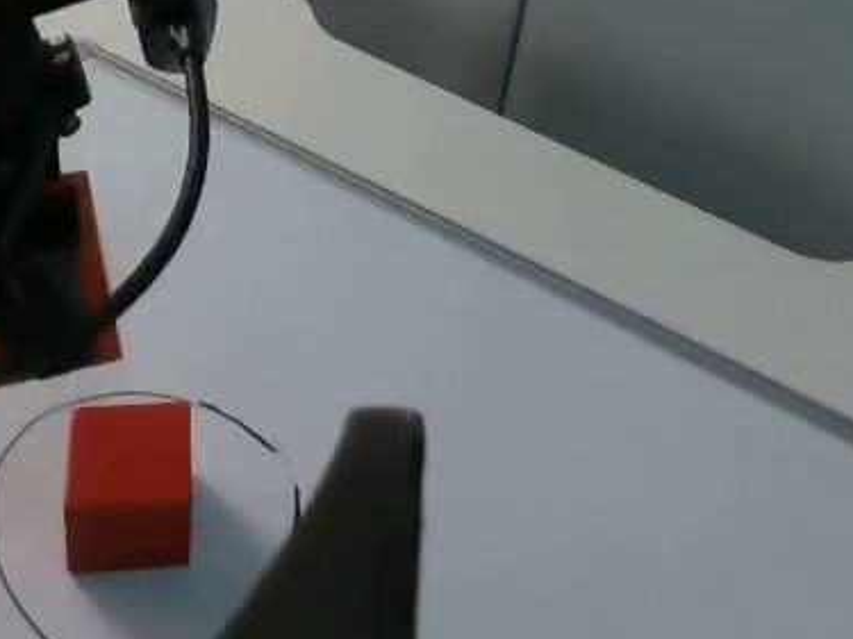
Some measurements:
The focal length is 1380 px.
The true width of the red cube at (128, 480) is 4.9cm.
Comparing the red cube at (128, 480) with the orange cube at (96, 249), the nearer to the camera is the orange cube.
The Euclidean distance from the orange cube at (96, 249) to the red cube at (128, 480) measures 13.7cm.
The longest side of the red cube at (128, 480) is approximately 6.9cm.
